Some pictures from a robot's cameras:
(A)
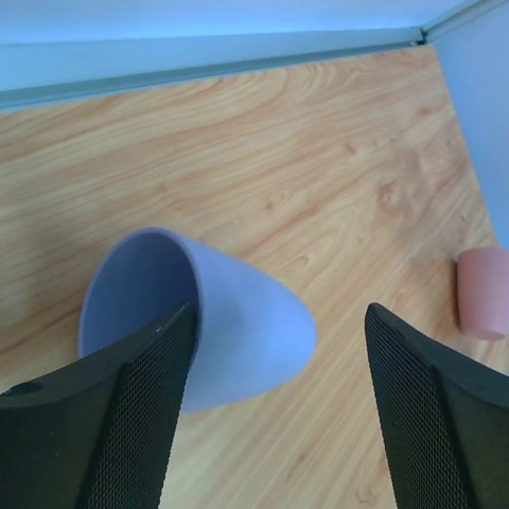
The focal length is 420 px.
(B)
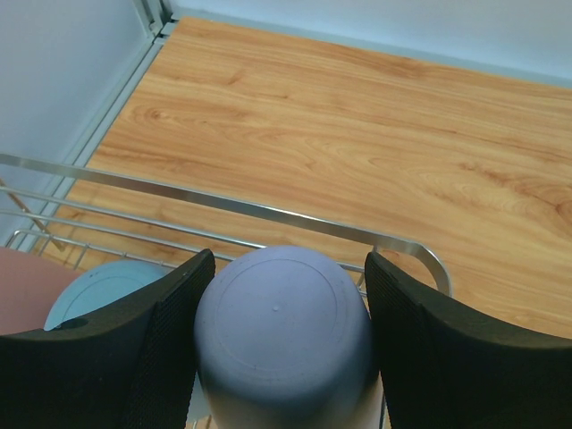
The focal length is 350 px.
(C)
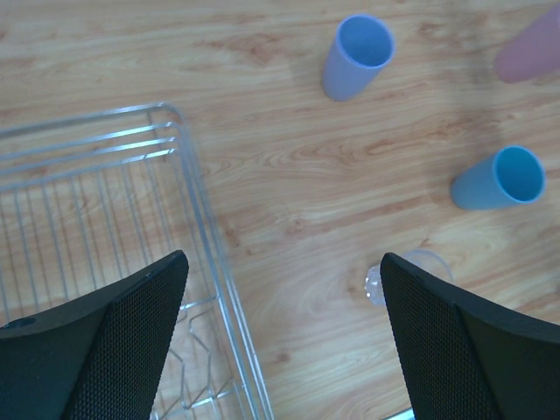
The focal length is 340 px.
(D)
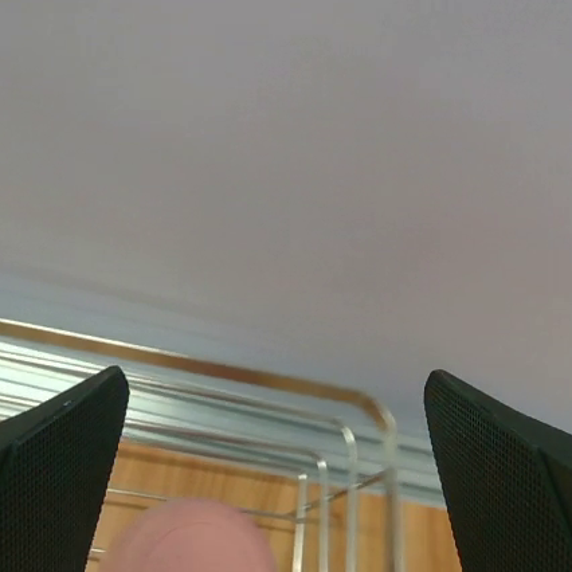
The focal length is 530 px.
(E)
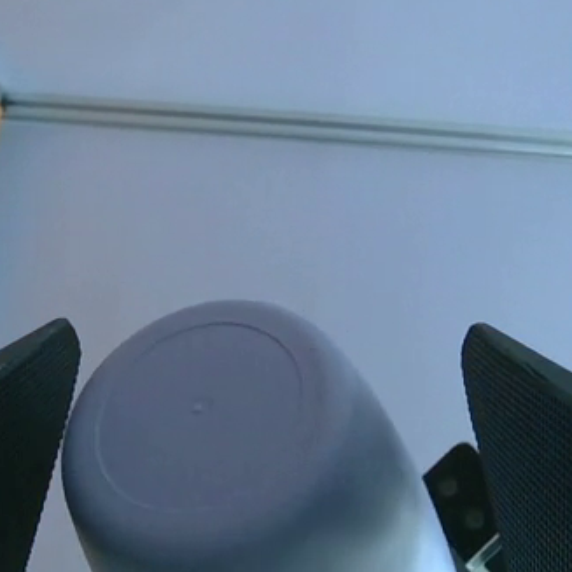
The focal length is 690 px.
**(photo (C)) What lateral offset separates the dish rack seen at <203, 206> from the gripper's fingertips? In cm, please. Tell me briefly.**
Something like 10.9 centimetres left.

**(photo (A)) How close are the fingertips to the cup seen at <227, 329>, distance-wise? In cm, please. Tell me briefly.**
2.5 centimetres in a straight line.

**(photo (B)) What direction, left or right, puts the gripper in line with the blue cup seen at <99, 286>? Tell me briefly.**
My answer: left.

